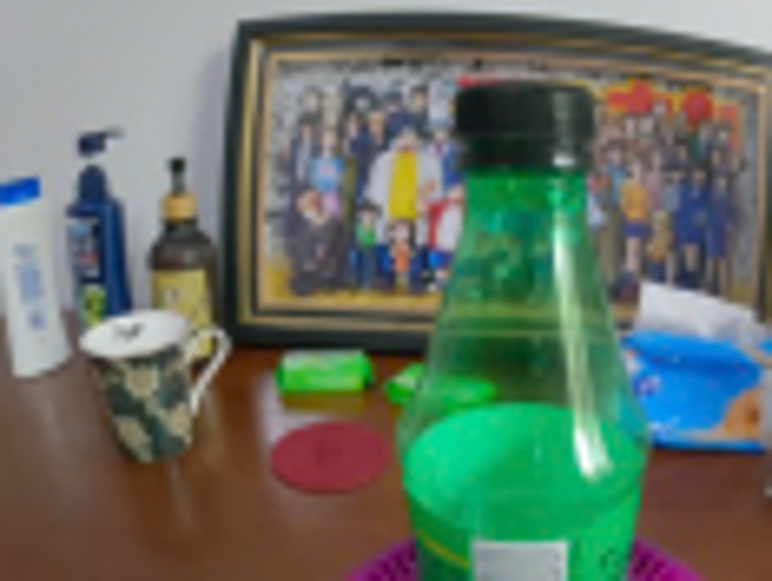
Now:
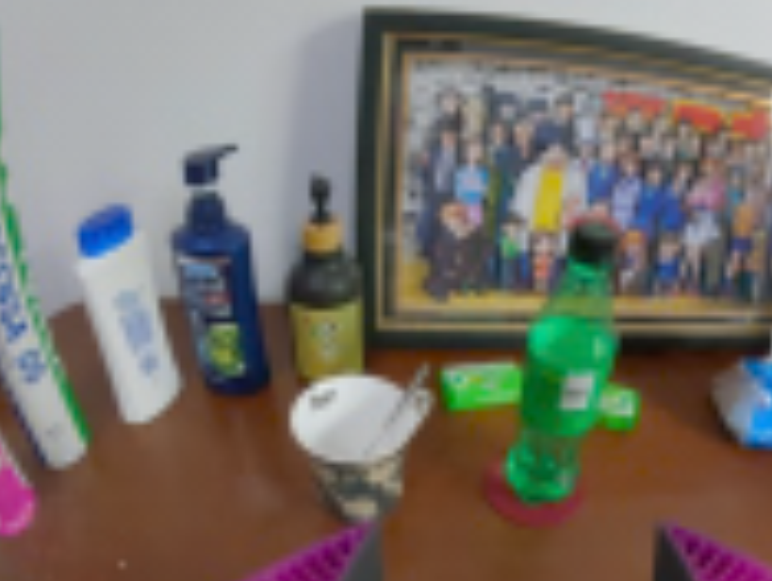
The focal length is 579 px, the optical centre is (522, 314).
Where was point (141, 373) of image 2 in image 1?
[29, 325]
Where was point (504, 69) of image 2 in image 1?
[362, 65]
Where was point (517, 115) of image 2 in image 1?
[372, 105]
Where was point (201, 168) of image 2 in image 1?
[92, 144]
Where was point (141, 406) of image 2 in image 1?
[28, 359]
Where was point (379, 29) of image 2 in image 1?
[249, 37]
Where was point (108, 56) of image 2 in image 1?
[69, 85]
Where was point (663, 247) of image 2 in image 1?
hidden
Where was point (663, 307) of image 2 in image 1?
hidden
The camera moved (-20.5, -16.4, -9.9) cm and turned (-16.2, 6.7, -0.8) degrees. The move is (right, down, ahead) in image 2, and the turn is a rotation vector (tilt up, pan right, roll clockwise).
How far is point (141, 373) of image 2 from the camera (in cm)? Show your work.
In image 1: (29, 325)
Lens distortion: too large to triangulate
Depth ≈ 45.5 cm
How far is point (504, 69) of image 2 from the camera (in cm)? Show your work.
In image 1: (362, 65)
Lens distortion: too large to triangulate
Depth ≈ 53.1 cm
